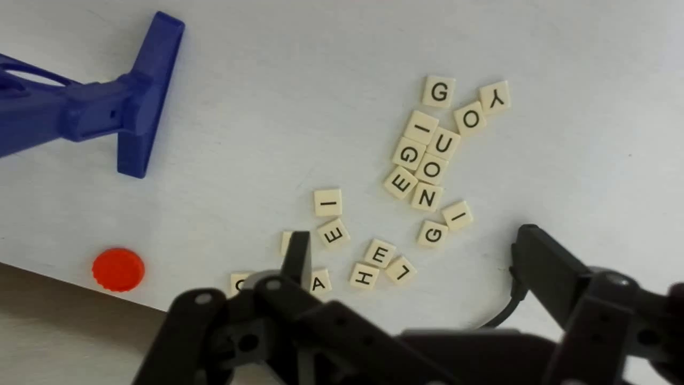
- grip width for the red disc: 3 cm.
